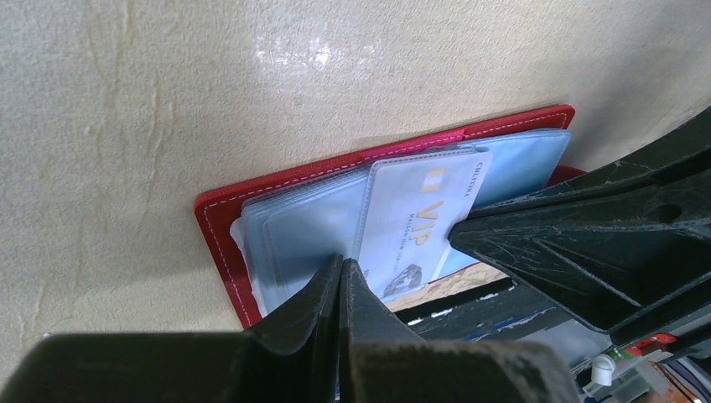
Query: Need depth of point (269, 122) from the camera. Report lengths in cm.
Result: about 10.7 cm
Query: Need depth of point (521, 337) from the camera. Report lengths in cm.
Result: about 38.4 cm
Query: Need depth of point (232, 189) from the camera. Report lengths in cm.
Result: about 11.3 cm
